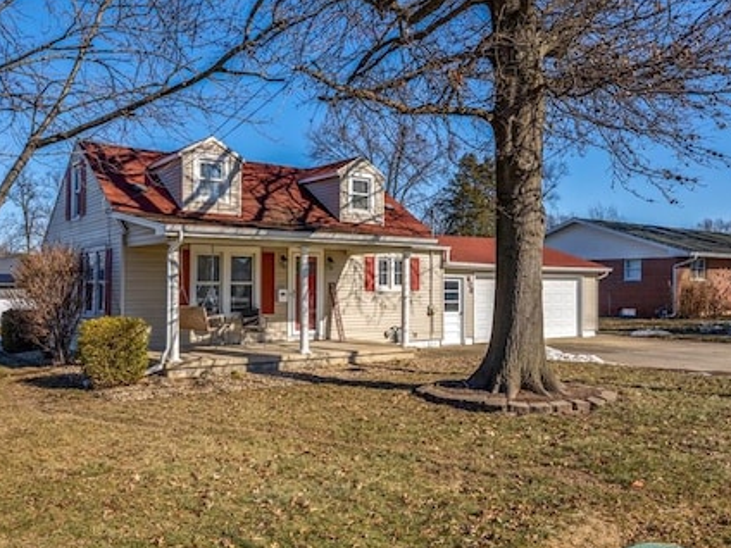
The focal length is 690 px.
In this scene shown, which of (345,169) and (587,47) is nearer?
(587,47)

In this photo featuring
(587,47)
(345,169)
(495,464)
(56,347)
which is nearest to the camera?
(495,464)

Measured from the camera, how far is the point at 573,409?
9220mm

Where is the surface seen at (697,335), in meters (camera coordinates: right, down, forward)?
(10.65, 1.97, 22.84)

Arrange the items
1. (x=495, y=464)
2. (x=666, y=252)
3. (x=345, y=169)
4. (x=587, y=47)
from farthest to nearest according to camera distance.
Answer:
(x=666, y=252), (x=345, y=169), (x=587, y=47), (x=495, y=464)

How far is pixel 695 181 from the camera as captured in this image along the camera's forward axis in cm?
894

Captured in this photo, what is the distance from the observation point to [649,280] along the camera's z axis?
31.4 meters

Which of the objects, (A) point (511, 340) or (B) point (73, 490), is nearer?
(B) point (73, 490)

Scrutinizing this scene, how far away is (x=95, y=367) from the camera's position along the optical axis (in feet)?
34.5

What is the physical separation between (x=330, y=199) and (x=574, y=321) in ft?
33.5

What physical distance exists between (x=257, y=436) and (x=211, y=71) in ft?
13.2

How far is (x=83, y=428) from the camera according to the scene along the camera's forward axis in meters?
7.86

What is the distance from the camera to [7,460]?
6.29 m

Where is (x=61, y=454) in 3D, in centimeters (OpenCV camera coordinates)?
(-300, 177, 662)

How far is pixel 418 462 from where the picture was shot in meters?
6.59

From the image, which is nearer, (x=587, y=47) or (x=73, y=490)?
(x=73, y=490)

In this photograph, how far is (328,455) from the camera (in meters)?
6.81

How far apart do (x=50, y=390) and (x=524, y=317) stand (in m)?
7.35

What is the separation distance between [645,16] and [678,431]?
474cm

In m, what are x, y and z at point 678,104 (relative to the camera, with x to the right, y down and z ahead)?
(3.91, -2.13, 8.88)

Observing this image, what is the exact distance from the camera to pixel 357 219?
55.7 ft

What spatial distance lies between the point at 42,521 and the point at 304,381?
7.14 meters

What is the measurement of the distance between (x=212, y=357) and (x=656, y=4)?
29.5 ft
